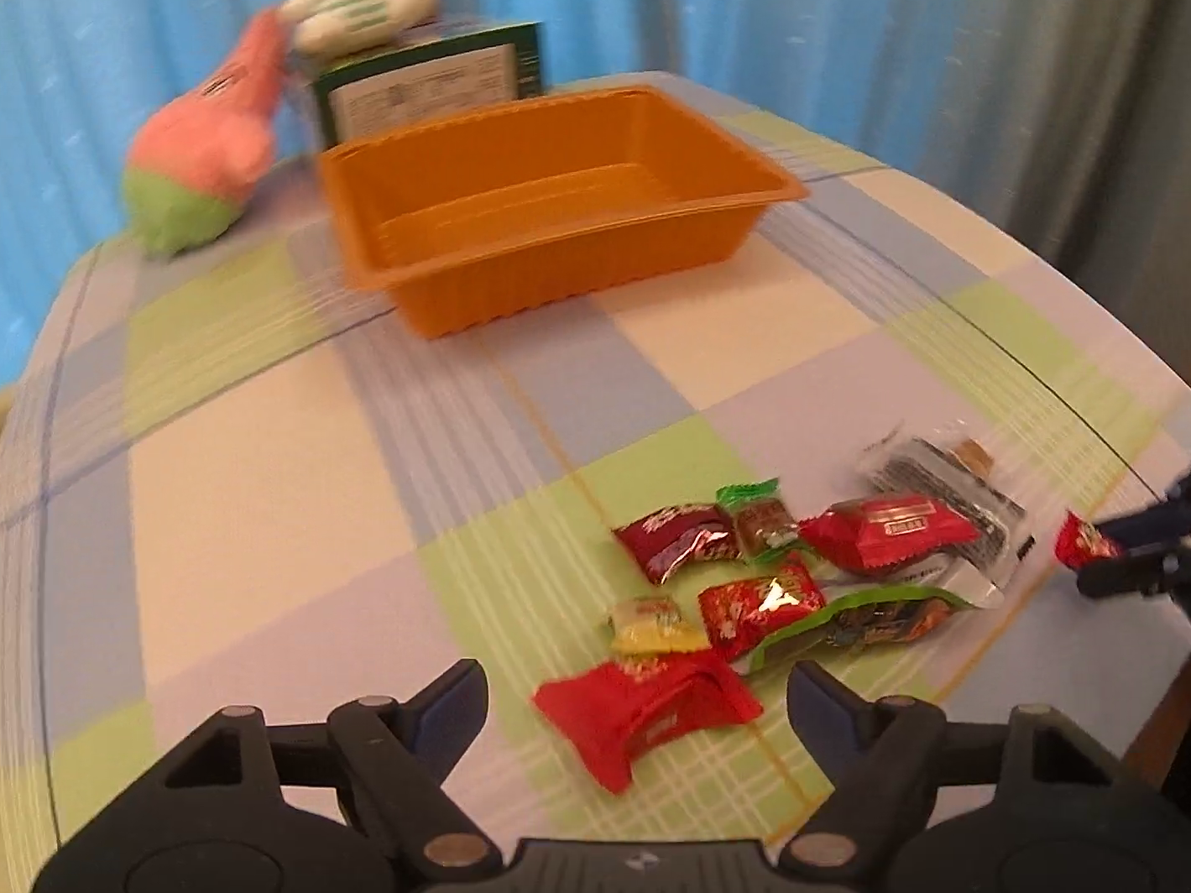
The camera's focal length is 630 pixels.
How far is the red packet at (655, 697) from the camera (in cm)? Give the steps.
True span: about 5.5 cm
Opposite edges: (573, 743), (721, 661)
Apparent span = sqrt((721 - 573)^2 + (743 - 661)^2) = 169 px
Distance = focal length * true span / apparent span = 630 * 5.5 / 169 = 20.5 cm
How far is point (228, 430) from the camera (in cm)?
29.0
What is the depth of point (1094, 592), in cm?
21.1
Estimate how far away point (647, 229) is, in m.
0.318
